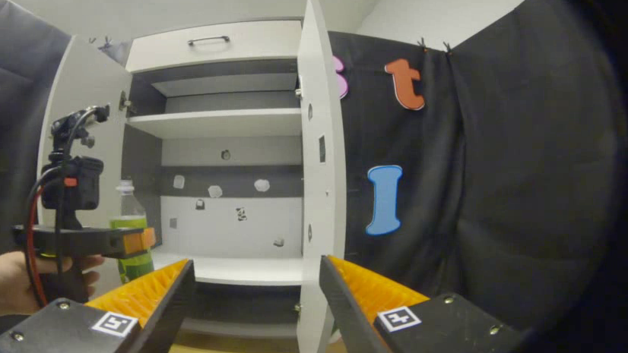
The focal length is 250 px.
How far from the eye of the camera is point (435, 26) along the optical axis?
3.959 ft

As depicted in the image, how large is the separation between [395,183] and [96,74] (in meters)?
1.136

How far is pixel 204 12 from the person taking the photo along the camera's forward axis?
5.519 ft

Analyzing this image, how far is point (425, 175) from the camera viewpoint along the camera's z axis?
106.9 centimetres

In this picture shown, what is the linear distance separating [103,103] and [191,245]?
65.9 cm

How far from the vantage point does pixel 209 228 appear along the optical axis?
821 mm

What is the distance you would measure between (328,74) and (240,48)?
0.398 metres

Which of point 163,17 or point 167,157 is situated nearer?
point 167,157

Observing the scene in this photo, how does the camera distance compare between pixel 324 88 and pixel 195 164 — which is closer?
pixel 324 88

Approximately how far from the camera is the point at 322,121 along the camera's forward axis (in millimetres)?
355

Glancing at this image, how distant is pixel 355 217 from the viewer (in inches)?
40.14

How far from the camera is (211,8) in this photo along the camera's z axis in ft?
5.438

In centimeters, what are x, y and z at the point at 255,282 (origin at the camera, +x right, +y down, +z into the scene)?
(-13.8, 32.1, 57.3)

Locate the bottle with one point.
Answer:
(128, 211)

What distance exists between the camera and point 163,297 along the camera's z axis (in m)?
0.087

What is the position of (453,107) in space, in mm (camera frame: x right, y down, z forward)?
(759, -378, 1090)

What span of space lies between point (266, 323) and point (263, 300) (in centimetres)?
15.3

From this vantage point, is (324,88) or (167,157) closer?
(324,88)
